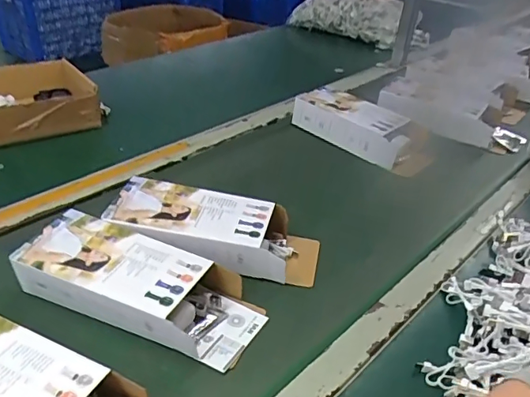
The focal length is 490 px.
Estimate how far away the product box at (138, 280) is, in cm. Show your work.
Edges: (30, 241), (258, 334)
True span ~ 26.6 cm
Span in the image = sqrt((258 - 30)**2 + (334 - 241)**2) = 246 px
Depth = focal length * true span / span in the image = 490 * 26.6 / 246 = 53.0 cm
